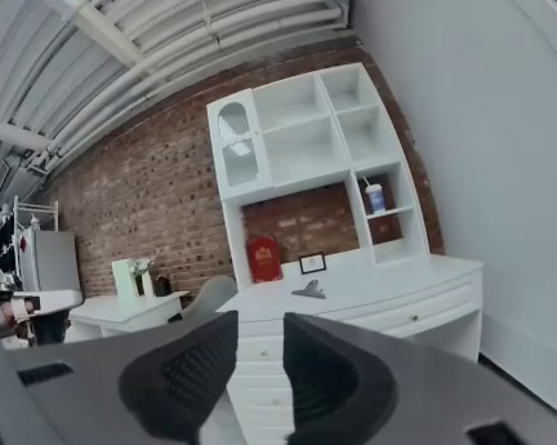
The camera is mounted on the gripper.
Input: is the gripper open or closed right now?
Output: it's open
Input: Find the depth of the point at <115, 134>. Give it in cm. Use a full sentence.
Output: In this image, the depth of the point at <115, 134> is roughly 161.7 cm.
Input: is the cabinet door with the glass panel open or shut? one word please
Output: shut
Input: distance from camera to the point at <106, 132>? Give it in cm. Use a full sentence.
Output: The photo places the point at <106, 132> at a depth of 163.1 cm.
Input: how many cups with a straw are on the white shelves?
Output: there is one cup with a straw on the shelves.
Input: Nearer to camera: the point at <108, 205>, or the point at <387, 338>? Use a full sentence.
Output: Of the two, the point at <108, 205> and the point at <387, 338>, the one nearest the camera is the point at <387, 338>.
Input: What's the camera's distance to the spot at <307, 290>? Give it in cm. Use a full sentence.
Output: In this image, the depth of the spot at <307, 290> is roughly 75.2 cm.
